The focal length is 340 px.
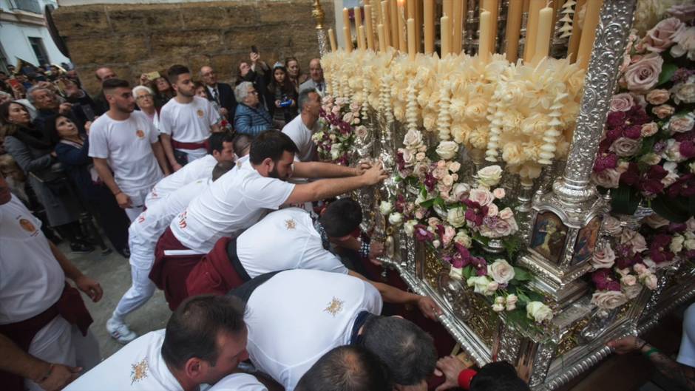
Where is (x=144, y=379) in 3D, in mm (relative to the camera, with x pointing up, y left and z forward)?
(-688, 758, 1279)

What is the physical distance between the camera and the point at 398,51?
2.31m

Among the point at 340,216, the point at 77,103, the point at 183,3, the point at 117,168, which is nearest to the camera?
the point at 340,216

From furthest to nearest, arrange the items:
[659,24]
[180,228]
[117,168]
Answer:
[117,168]
[180,228]
[659,24]

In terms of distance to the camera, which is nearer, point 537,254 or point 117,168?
point 537,254

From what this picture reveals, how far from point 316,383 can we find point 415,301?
1.14 metres

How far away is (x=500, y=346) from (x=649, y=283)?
65cm

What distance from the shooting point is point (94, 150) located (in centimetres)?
316

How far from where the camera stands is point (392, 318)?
144 centimetres

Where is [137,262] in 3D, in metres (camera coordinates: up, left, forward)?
(-0.53, 1.64, 2.68)

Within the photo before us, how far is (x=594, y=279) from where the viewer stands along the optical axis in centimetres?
137

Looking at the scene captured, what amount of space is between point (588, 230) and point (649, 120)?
51cm

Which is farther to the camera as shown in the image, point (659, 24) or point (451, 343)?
point (451, 343)

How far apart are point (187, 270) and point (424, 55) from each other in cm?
213

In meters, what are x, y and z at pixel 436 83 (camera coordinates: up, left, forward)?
(0.51, -0.41, 1.57)

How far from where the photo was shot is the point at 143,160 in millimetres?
3459

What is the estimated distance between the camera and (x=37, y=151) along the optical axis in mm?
3363

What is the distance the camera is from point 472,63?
1.45 meters

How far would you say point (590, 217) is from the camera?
110 cm

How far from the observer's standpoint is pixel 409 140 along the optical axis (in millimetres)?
1757

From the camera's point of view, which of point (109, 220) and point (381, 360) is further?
point (109, 220)

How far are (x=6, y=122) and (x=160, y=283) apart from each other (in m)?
2.47

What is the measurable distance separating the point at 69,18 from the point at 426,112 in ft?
18.6
